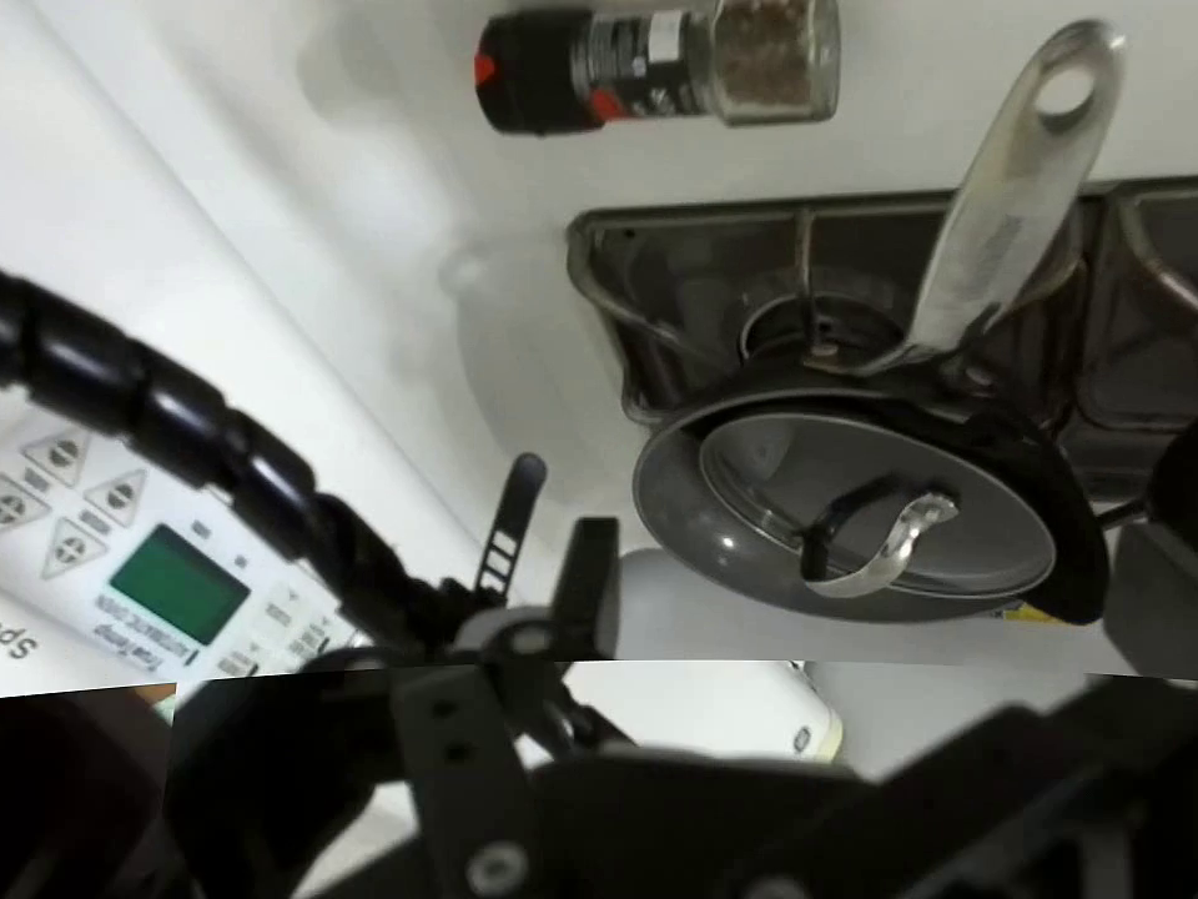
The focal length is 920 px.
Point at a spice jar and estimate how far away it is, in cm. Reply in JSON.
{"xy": [580, 70], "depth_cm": 30.3}
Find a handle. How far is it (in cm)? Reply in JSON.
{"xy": [1041, 145], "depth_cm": 20.7}
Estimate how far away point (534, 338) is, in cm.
47.0
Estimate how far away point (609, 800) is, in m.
0.084
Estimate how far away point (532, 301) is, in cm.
44.7
